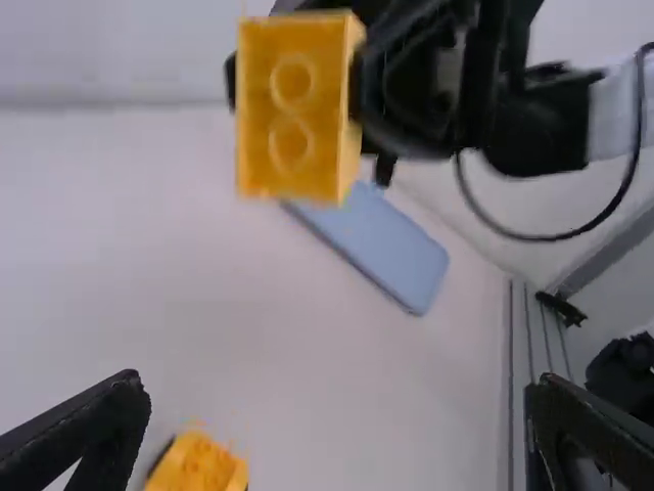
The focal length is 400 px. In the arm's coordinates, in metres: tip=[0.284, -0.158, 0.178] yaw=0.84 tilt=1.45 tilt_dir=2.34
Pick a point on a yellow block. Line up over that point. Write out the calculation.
Yellow block: at (291, 114)
Where the gripper would land: below the image
Error right in the image ~ -0.036 m
Error up in the image ~ 0.054 m
Image right, in the arm's axes = (cos(yaw), sin(yaw)) = (cos(0.84), sin(0.84)) = (0.667, 0.745)
Image up, in the arm's axes = (-sin(yaw), cos(yaw)) = (-0.745, 0.667)
Move = error right * image right + error up * image up = -0.036 * (0.667, 0.745) + 0.054 * (-0.745, 0.667) = (-0.064, 0.009) m
Target = tip + move = (0.284, -0.158) + (-0.064, 0.009) = (0.220, -0.149) m
Distance to move = sqrt((-0.064)**2 + 0.009**2) = 0.065 m
Lined up before moving (within 0.02 m)? 0.065 >= 0.02, so no
